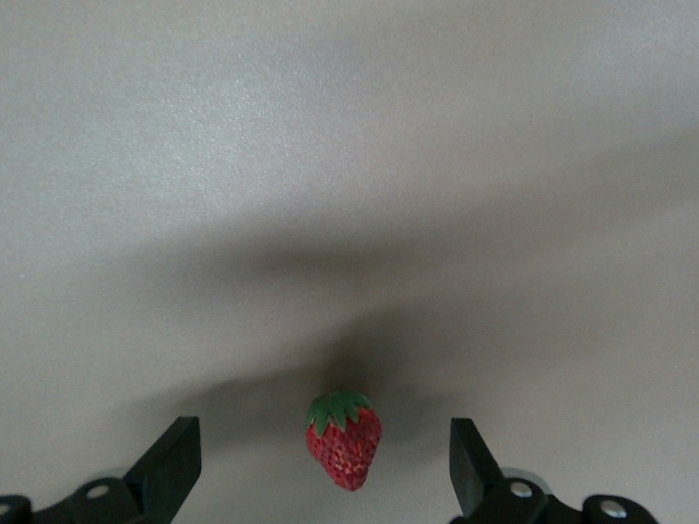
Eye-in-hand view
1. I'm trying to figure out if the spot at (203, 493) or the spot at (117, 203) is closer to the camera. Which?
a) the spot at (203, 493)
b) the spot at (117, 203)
b
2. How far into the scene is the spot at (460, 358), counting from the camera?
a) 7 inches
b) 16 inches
a
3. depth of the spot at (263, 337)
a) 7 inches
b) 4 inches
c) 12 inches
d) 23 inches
a
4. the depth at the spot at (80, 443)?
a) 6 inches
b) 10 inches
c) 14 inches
a
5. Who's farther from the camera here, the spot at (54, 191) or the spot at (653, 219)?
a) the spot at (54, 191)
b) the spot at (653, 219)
b
